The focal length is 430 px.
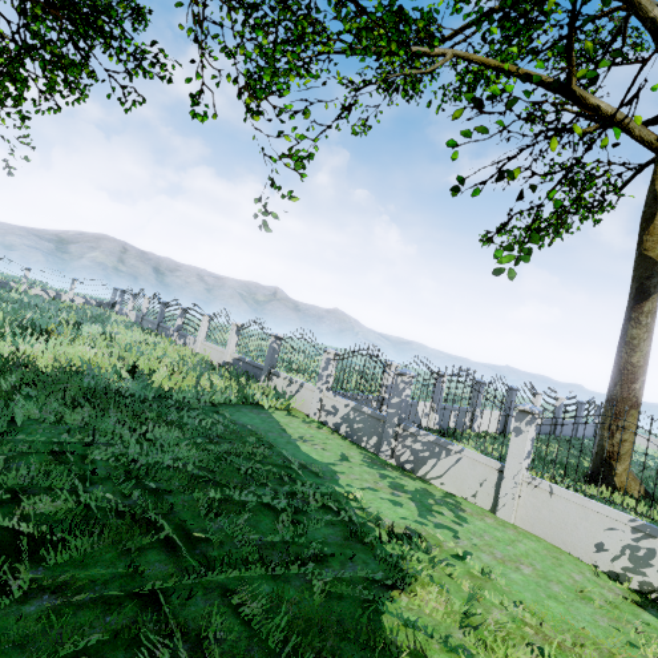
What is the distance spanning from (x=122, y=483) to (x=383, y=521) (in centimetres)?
408

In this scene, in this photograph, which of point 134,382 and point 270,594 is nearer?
point 270,594

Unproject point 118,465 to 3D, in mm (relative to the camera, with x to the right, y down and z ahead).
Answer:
(-3343, 2147, 6742)

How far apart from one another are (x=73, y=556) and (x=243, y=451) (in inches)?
173

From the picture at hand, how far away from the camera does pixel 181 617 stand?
4.01 metres

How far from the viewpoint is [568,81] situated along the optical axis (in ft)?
53.6

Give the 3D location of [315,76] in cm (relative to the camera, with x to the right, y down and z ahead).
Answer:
(-50, -896, 1442)

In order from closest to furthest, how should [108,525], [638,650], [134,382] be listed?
[108,525] → [638,650] → [134,382]

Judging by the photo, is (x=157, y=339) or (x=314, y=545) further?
(x=157, y=339)

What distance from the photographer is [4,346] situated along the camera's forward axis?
12116 mm

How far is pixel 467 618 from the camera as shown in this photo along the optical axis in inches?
200

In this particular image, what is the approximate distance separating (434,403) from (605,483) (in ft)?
20.1

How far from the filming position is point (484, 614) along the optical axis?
5.42 meters

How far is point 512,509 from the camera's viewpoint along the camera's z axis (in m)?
9.15

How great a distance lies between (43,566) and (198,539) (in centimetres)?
169

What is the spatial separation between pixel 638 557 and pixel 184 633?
24.9 feet

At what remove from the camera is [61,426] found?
7.75 m

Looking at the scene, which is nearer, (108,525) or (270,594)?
(270,594)

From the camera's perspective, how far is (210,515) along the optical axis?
5.73 metres

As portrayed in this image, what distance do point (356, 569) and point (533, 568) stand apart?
3.24m

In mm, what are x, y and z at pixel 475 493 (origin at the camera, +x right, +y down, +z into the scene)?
(3190, 3597, 9889)

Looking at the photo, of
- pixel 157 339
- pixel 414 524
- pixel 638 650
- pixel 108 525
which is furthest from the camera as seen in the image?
pixel 157 339

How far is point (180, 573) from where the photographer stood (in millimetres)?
4597
